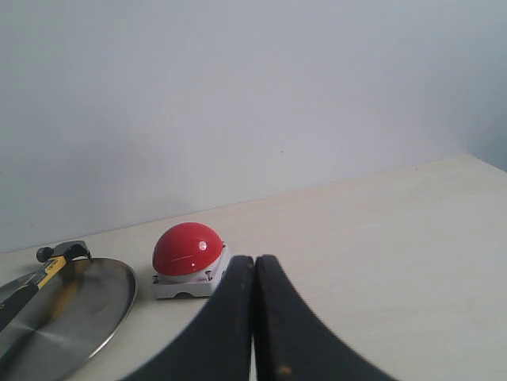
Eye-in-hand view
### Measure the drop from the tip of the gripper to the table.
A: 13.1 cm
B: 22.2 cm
B

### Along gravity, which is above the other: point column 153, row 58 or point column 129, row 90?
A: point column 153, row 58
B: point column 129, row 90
A

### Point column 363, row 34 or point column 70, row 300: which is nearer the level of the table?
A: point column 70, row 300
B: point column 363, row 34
A

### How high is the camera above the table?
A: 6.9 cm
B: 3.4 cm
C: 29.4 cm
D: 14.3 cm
C

